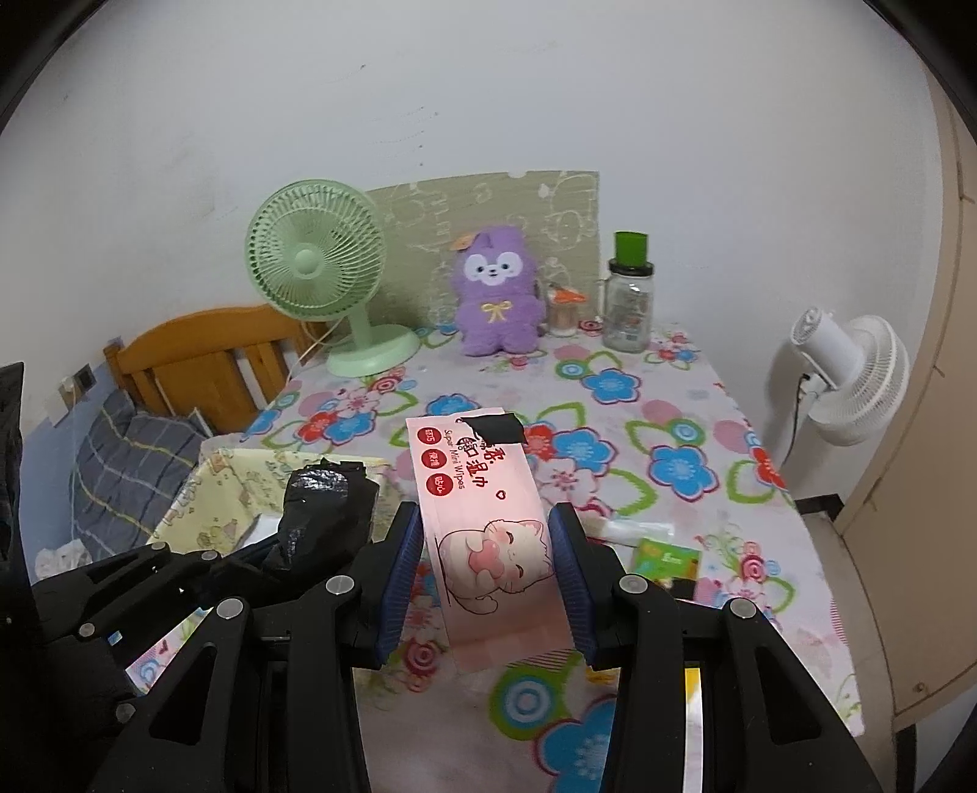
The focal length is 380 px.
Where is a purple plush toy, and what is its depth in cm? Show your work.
Location: (500, 309)
Opposite edges: (457, 294), (533, 288)
Size in the image = √((533 - 457)² + (294 - 288)²) = 76 px
Actual size ≈ 12.3 cm
Depth = focal length · actual size / size in the image = 380 · 12.3 / 76 = 61.5 cm
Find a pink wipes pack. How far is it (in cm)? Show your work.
Location: (486, 532)
Opposite edges: (427, 548), (545, 521)
Size in the image = √((545 - 427)² + (548 - 521)²) = 121 px
Actual size ≈ 3.8 cm
Depth = focal length · actual size / size in the image = 380 · 3.8 / 121 = 11.9 cm
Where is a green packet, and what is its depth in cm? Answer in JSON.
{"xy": [656, 560], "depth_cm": 25.3}
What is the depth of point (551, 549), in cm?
11.1
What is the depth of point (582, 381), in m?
0.512
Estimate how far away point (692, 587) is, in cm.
22.9
